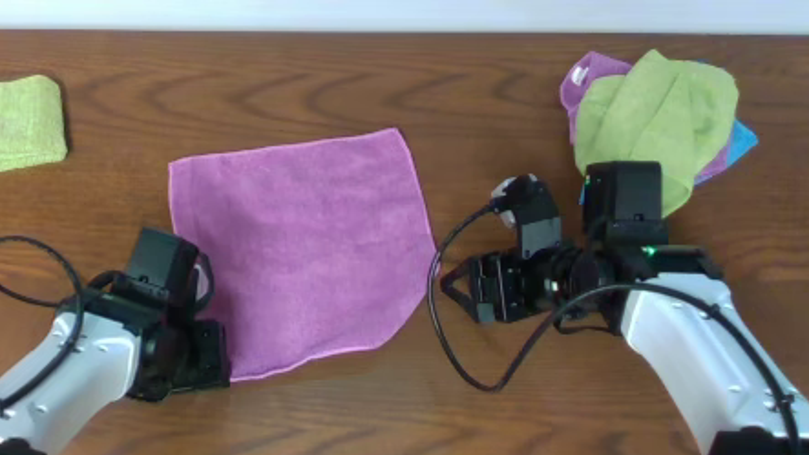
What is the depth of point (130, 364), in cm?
61.8
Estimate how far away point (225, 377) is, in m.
0.807
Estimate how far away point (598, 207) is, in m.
0.700
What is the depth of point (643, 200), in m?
0.673
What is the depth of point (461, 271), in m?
0.813
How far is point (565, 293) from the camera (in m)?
0.733
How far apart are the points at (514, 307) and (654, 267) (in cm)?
17.7
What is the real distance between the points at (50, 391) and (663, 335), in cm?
41.0
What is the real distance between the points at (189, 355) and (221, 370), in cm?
3.8
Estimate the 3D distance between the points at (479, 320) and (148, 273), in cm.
31.3
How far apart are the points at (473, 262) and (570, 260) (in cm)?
8.8
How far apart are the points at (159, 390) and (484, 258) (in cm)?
33.6
